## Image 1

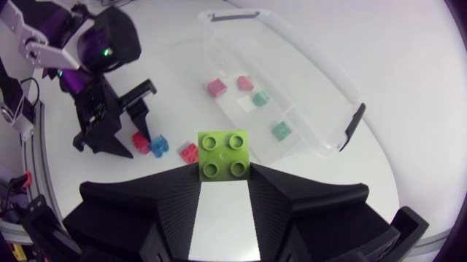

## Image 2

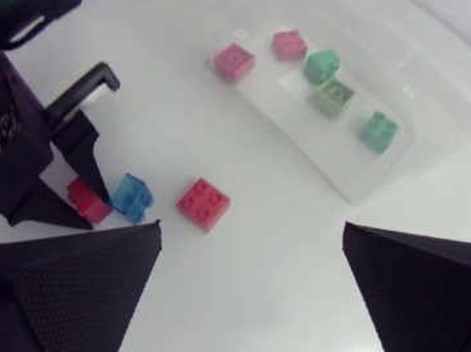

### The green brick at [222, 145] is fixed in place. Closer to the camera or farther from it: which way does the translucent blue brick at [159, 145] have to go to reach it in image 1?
closer

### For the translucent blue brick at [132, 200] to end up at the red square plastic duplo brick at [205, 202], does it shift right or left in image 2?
right

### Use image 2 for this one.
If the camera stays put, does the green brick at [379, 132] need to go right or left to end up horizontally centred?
left

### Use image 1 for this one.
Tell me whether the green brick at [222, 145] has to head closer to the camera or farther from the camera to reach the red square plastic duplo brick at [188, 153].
farther

